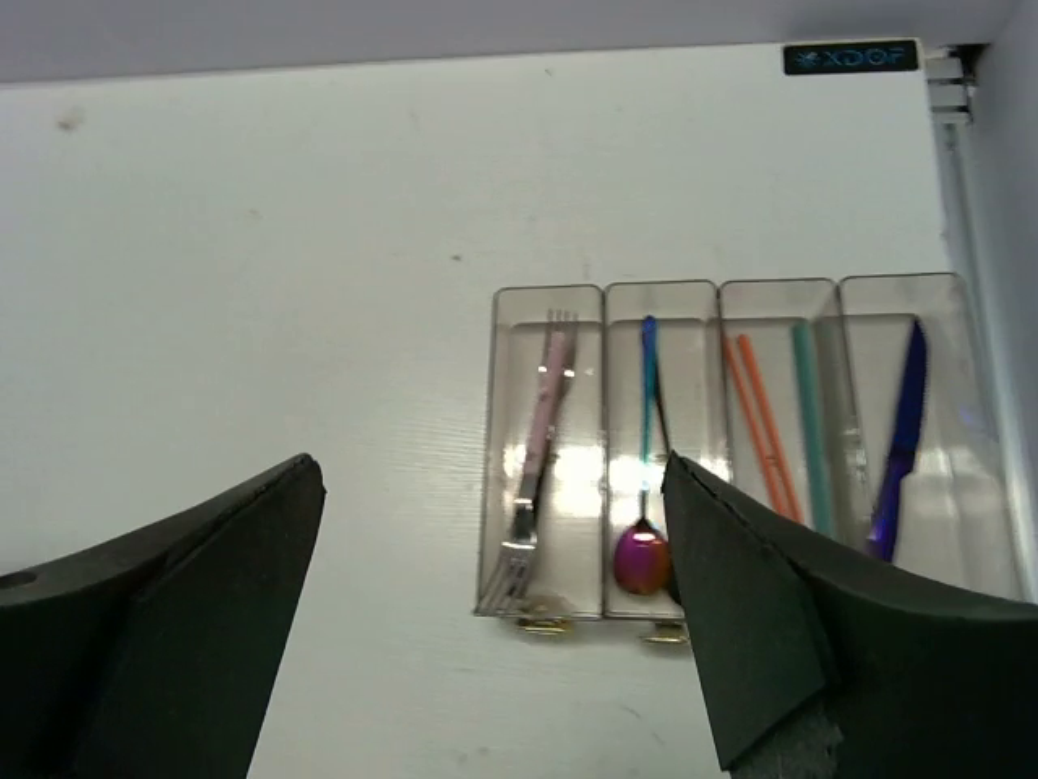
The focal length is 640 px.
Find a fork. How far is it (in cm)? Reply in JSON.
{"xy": [510, 580], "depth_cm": 41.9}
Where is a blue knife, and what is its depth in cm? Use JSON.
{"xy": [902, 453], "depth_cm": 43.9}
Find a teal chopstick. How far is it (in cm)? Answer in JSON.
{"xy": [802, 331], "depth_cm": 47.8}
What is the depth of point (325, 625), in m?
0.47
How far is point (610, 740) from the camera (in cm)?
41.7
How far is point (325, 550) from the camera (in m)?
0.48
